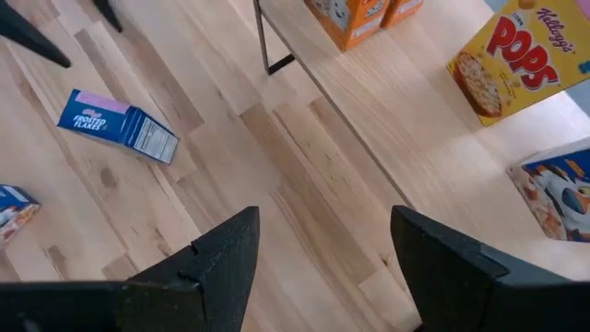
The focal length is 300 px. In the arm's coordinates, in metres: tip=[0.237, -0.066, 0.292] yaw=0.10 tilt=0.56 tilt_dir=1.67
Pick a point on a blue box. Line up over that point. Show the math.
Blue box: pixel (19, 207)
Going straight down, the gripper lands at: (309, 225)
Gap right in the image ≈ -0.366 m
Gap up in the image ≈ 0.022 m
Image right, in the arm's axes = (cos(yaw), sin(yaw)) = (cos(0.10), sin(0.10)) = (0.995, 0.100)
Image up, in the arm's axes = (-sin(yaw), cos(yaw)) = (-0.100, 0.995)
Move = gap right × image right + gap up × image up = -0.366 × (0.995, 0.100) + 0.022 × (-0.100, 0.995) = (-0.366, -0.015) m
Target = tip + move = (0.237, -0.066) + (-0.366, -0.015) = (-0.129, -0.081) m
Distance to move = √((-0.366)² + (-0.015)²) = 0.366 m
Already lined up (within 0.02 m)? 0.366 ≥ 0.02, so no
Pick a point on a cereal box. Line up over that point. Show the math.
Cereal box: pixel (115, 123)
Going straight down, the gripper lands at: (309, 225)
Gap right in the image ≈ -0.197 m
Gap up in the image ≈ 0.099 m
Image right, in the arm's axes = (cos(yaw), sin(yaw)) = (cos(0.10), sin(0.10)) = (0.995, 0.100)
Image up, in the arm's axes = (-sin(yaw), cos(yaw)) = (-0.100, 0.995)
Move = gap right × image right + gap up × image up = -0.197 × (0.995, 0.100) + 0.099 × (-0.100, 0.995) = (-0.206, 0.079) m
Target = tip + move = (0.237, -0.066) + (-0.206, 0.079) = (0.031, 0.013) m
Distance to move = √((-0.206)² + 0.079²) = 0.221 m
Already lined up (within 0.02 m)? 0.221 ≥ 0.02, so no
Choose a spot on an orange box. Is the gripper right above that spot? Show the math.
Orange box: pixel (348, 17)
Going straight down, the gripper lands at: (309, 225)
Gap right in the image ≈ 0.029 m
Gap up in the image ≈ 0.167 m
Image right, in the arm's axes = (cos(yaw), sin(yaw)) = (cos(0.10), sin(0.10)) = (0.995, 0.100)
Image up, in the arm's axes = (-sin(yaw), cos(yaw)) = (-0.100, 0.995)
Move = gap right × image right + gap up × image up = 0.029 × (0.995, 0.100) + 0.167 × (-0.100, 0.995) = (0.012, 0.169) m
Target = tip + move = (0.237, -0.066) + (0.012, 0.169) = (0.249, 0.103) m
Distance to move = √(0.012² + 0.169²) = 0.169 m
Lined up (within 0.02 m)? 0.169 ≥ 0.02, so no
